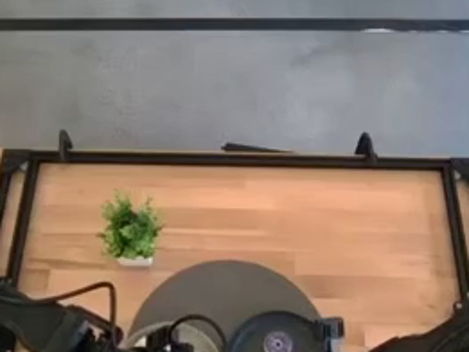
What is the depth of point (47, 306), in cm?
67.3
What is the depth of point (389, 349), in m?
0.76
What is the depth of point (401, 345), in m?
0.76
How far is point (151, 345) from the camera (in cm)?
81.8
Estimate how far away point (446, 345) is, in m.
0.72
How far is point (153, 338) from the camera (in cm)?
82.3
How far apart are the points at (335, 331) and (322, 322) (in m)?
0.03
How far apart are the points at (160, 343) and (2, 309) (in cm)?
22.8
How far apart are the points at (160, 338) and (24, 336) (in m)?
0.21
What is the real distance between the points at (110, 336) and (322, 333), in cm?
36.1
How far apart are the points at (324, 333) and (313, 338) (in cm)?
2.2
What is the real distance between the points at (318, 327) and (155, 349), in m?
0.26
